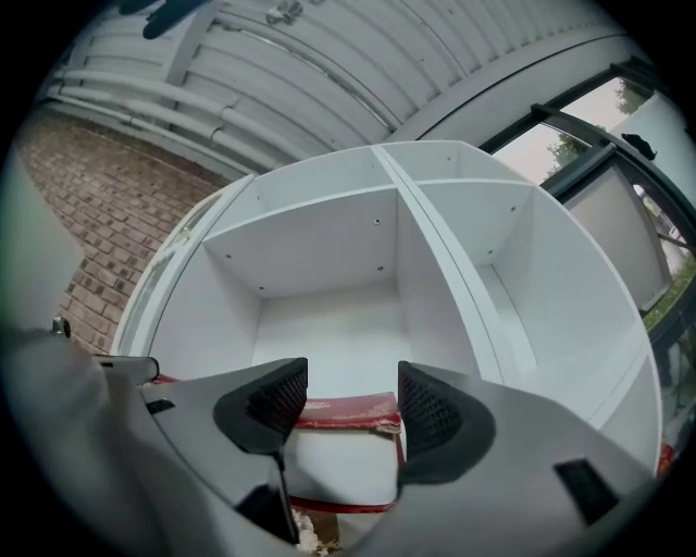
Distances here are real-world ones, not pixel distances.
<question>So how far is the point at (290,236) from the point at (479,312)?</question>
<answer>12.1 in</answer>
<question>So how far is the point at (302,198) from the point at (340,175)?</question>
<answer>6.2 in</answer>
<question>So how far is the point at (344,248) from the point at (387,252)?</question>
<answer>3.7 in</answer>
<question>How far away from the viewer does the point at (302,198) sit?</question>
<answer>21.5 in</answer>
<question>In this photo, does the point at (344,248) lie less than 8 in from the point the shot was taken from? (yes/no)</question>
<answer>no</answer>
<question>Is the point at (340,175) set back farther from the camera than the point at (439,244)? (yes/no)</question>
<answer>yes</answer>
